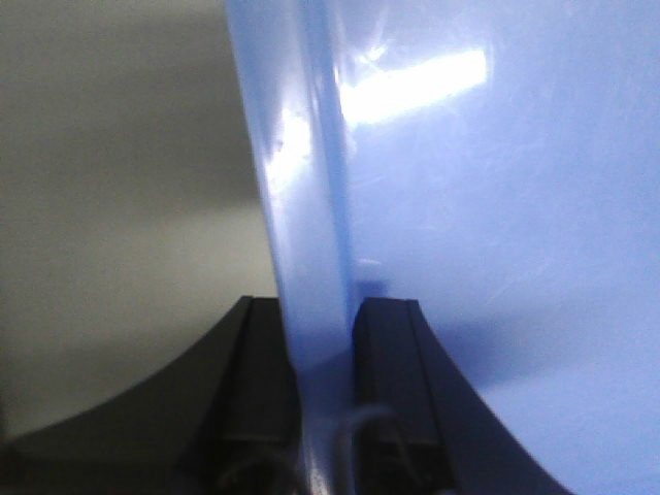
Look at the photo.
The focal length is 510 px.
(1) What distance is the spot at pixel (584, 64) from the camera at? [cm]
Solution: 12.3
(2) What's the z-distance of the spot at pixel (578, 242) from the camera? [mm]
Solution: 135
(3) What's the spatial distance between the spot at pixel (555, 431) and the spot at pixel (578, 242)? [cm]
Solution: 5.9
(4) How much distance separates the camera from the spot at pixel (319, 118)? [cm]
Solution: 8.3
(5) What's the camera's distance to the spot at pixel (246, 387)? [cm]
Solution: 8.4
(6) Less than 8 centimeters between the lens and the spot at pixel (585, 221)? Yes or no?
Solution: No
